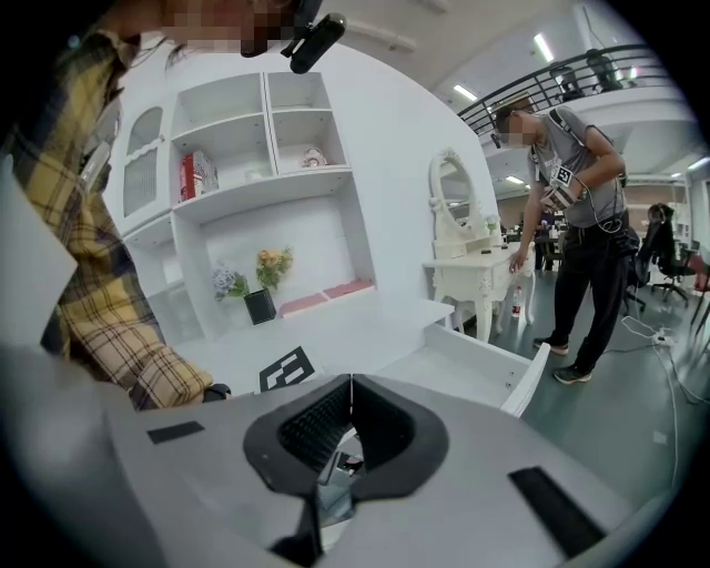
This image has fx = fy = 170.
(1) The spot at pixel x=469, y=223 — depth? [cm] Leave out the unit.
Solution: 115.2
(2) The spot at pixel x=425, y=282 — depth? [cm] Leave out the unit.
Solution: 112.3
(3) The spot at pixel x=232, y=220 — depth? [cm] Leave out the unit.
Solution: 64.8
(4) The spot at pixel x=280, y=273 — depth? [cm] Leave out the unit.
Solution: 65.0
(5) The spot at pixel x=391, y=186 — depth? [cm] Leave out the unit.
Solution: 92.9
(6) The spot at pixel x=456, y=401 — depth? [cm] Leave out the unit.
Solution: 6.2
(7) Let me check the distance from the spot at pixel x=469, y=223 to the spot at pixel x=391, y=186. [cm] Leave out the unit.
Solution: 75.2
